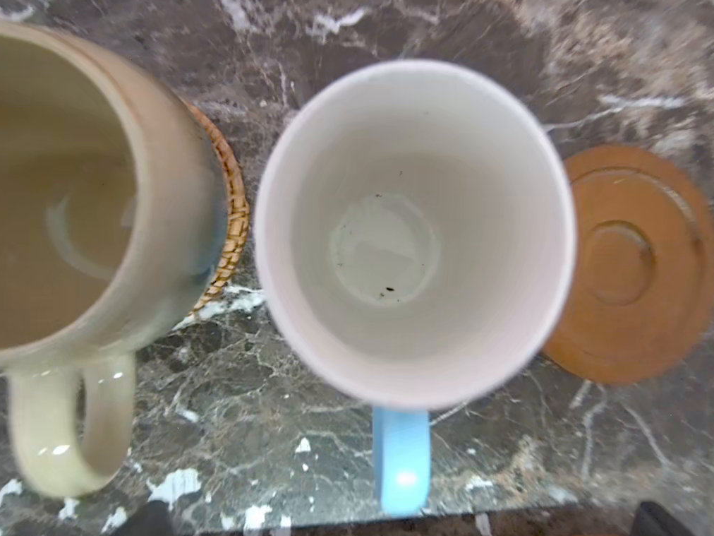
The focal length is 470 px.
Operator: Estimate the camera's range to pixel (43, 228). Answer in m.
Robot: 0.206
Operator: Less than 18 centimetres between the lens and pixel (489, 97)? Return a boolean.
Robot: true
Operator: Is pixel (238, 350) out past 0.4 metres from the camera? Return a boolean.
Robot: false
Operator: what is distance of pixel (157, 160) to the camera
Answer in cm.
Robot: 13.7
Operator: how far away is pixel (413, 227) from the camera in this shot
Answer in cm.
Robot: 22.7
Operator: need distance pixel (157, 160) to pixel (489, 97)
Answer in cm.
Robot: 9.2
